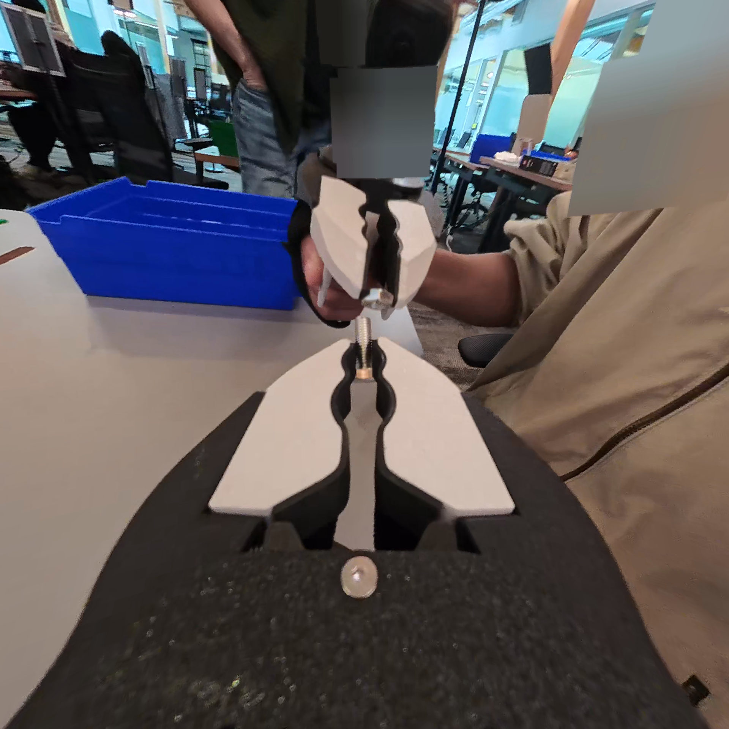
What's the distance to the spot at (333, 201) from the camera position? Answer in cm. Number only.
16.1
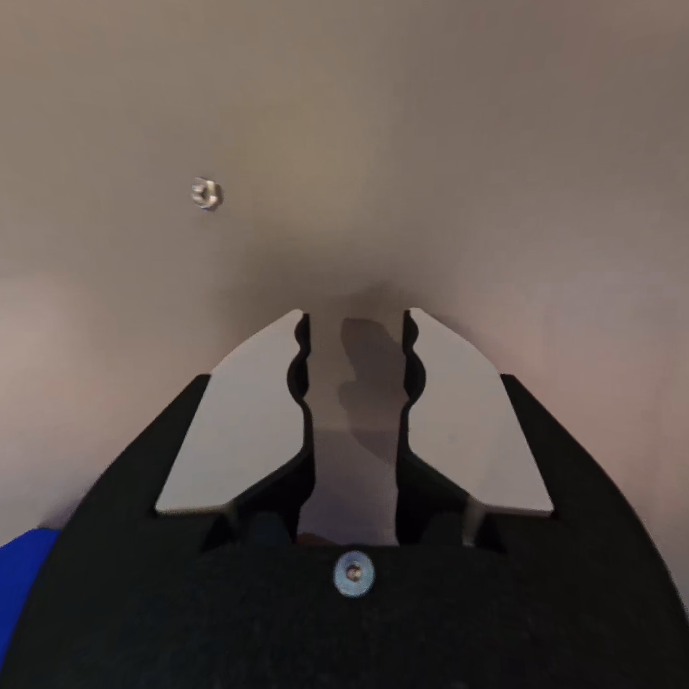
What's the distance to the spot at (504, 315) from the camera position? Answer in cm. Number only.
15.3
